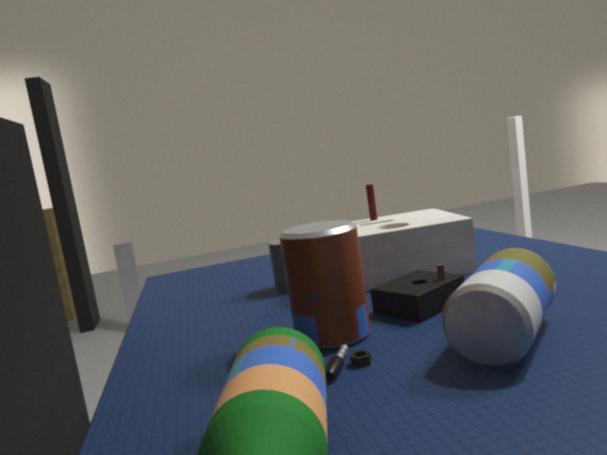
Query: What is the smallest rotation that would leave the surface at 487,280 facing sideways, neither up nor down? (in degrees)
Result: 87 degrees
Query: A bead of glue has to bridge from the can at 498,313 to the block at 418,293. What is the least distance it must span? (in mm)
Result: 40 mm
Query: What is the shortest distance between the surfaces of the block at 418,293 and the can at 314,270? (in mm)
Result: 31 mm
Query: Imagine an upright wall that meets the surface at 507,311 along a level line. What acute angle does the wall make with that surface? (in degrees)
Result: 0 degrees
